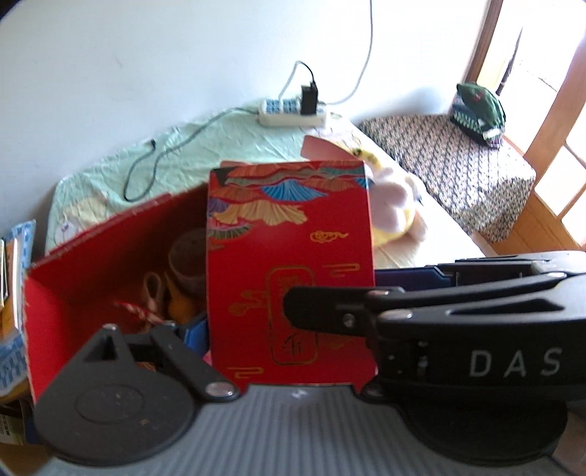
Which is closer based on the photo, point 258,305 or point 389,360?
point 389,360

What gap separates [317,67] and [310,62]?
0.096ft

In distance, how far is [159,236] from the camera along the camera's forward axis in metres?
0.31

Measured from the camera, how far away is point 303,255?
12.3cm

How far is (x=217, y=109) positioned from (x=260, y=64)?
159mm

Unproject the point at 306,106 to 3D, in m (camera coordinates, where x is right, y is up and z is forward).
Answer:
(0.016, 0.310, 0.566)

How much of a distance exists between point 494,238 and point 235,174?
1.55 meters

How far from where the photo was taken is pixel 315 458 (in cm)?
3.8

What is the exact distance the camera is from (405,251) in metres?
0.38

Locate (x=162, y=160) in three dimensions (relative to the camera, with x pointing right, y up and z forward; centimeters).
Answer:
(-28.6, 16.9, 49.6)

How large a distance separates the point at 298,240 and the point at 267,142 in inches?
18.42

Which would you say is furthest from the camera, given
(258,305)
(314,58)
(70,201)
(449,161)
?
(449,161)

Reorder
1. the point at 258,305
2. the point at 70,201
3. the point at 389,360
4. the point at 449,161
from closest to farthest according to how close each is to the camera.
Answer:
the point at 389,360 → the point at 258,305 → the point at 70,201 → the point at 449,161

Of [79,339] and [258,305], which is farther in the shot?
[79,339]

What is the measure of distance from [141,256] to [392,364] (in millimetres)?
346

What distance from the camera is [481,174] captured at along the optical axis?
0.83 m

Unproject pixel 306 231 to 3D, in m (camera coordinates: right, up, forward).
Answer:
(0.003, 0.004, 0.125)

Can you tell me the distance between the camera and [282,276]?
0.12m

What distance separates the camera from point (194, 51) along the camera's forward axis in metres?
0.47

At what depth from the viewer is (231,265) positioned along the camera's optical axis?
122mm

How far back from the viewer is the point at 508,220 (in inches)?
44.65

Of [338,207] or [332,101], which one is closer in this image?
[338,207]

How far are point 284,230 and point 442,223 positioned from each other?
38.9cm
